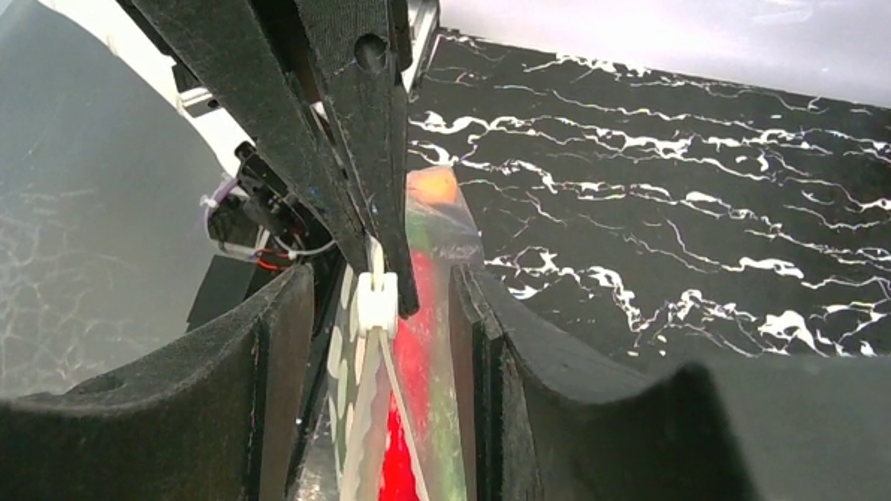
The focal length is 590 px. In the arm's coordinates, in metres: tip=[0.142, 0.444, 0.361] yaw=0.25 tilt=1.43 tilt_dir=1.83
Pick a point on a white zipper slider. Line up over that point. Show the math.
White zipper slider: at (375, 301)
Going straight down, the gripper lands at: (386, 304)
Gap right in the picture ≈ -0.003 m
Gap up in the picture ≈ 0.002 m
Picture right, in the arm's axes = (cos(yaw), sin(yaw)) = (cos(0.25), sin(0.25)) = (0.969, 0.247)
Picture up, in the arm's axes = (-sin(yaw), cos(yaw)) = (-0.247, 0.969)
Move = gap right × picture right + gap up × picture up = -0.003 × (0.969, 0.247) + 0.002 × (-0.247, 0.969) = (-0.003, 0.001) m
Goal = tip + move = (0.142, 0.444) + (-0.003, 0.001) = (0.139, 0.445) m
Length of the move = √((-0.003)² + 0.001²) = 0.003 m
Lined up before the move (within 0.02 m)? 0.003 < 0.02, so yes
